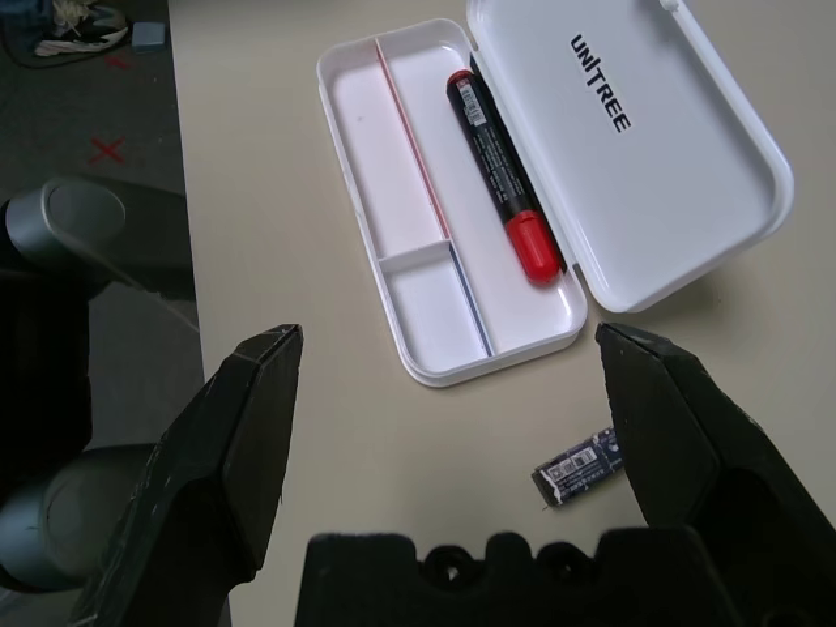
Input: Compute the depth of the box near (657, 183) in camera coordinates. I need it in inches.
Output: ~8.0 inches
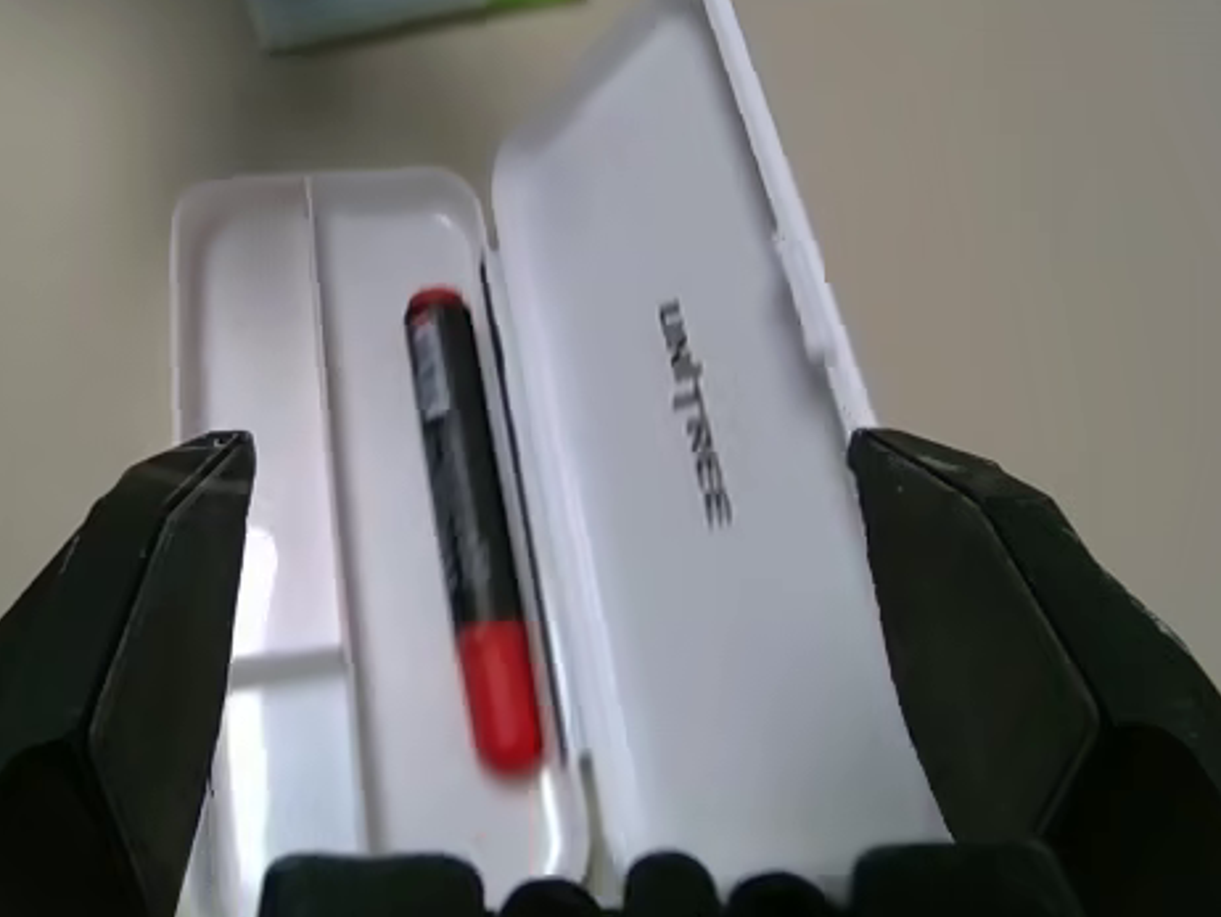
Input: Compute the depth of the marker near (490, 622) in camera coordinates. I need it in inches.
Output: ~9.5 inches
